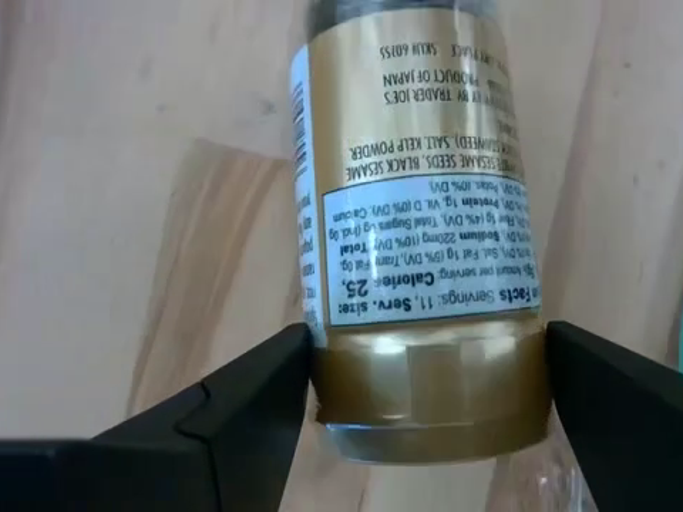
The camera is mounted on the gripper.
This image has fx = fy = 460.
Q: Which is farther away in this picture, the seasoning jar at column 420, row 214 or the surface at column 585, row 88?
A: The surface at column 585, row 88 sits farther back.
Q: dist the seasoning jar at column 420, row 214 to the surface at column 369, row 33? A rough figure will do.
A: They're about 4 cm apart.
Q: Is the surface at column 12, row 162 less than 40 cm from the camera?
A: yes
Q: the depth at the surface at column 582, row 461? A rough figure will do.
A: The camera is 8 cm from the surface at column 582, row 461.
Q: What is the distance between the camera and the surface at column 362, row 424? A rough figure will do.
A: Roughly 9 cm.
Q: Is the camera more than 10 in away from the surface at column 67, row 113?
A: no
